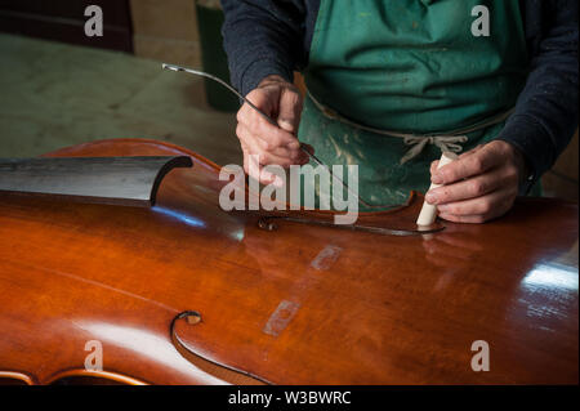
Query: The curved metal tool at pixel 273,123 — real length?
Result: 29.0 centimetres.
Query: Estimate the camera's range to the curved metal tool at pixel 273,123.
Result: 82.4 centimetres.
